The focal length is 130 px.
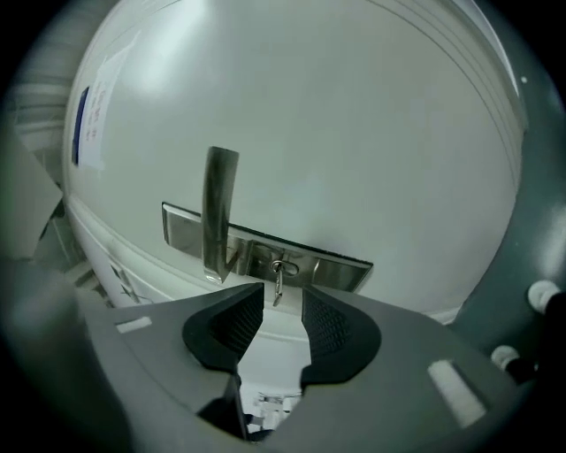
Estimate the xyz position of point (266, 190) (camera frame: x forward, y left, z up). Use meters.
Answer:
(0.145, 0.018, 0.037)

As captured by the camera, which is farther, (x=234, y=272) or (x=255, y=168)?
(x=234, y=272)

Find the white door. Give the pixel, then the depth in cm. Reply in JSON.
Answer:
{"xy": [355, 132], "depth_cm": 11.4}

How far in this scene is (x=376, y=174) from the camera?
127 millimetres

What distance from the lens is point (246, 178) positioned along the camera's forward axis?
141 millimetres

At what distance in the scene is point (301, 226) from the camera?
15.8cm

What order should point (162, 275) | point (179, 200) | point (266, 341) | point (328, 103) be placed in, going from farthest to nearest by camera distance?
point (266, 341) → point (162, 275) → point (179, 200) → point (328, 103)

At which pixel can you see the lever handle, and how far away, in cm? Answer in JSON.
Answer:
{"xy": [218, 209], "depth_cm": 9.5}

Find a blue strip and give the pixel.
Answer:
[80,121]

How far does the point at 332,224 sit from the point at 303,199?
45 mm

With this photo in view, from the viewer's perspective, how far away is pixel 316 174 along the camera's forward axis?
0.134 metres

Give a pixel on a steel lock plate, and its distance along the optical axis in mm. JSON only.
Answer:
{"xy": [340, 270], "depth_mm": 169}

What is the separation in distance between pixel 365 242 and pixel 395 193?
0.073 meters

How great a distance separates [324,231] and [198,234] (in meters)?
0.163

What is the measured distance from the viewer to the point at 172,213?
154 millimetres

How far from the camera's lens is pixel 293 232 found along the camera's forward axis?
0.161m

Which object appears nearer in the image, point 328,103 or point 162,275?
point 328,103

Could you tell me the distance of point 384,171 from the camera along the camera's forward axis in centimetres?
12.5

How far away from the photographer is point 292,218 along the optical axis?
0.508ft

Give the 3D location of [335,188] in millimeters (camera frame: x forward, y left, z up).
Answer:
(138, -57, 38)

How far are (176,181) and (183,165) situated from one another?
0.083ft
